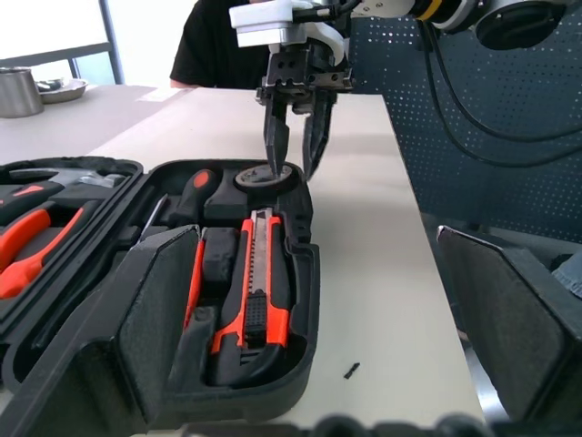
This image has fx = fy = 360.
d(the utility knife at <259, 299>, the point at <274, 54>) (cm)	19.6
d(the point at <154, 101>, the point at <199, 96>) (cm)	8.9
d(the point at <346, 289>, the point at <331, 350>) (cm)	5.2
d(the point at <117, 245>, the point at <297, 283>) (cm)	12.3
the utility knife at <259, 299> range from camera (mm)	197
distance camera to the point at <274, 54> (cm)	28.4
